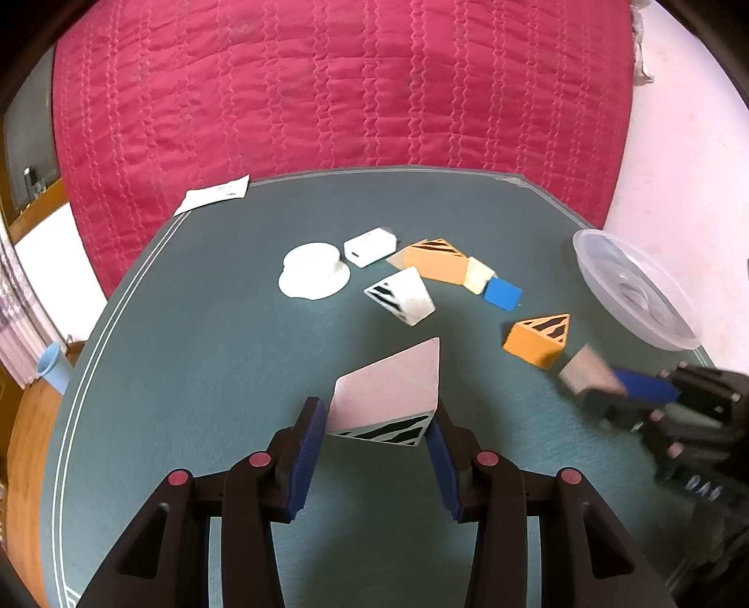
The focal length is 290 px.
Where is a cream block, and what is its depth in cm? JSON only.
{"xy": [479, 276], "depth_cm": 25.1}
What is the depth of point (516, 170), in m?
0.611
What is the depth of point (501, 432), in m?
0.161
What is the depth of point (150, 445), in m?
0.142
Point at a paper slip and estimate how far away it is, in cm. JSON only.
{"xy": [213, 194], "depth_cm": 44.3}
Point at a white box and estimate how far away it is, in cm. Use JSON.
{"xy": [370, 246], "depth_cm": 26.7}
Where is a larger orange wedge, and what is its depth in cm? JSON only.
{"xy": [436, 262], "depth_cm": 25.2}
